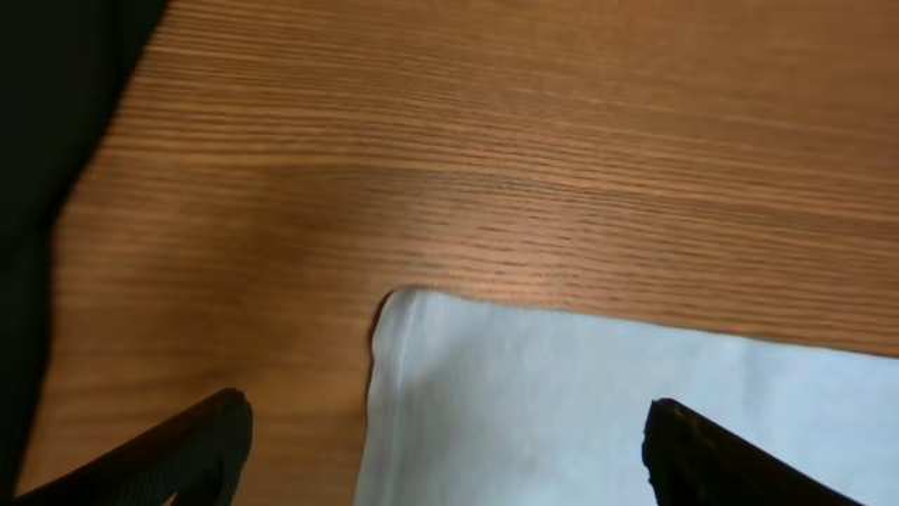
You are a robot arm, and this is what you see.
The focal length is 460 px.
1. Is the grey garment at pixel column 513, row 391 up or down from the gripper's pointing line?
Move down.
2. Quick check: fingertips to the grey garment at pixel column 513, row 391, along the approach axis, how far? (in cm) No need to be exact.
8 cm in the pointing direction.
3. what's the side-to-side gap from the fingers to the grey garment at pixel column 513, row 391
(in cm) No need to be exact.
From here, 3 cm right.
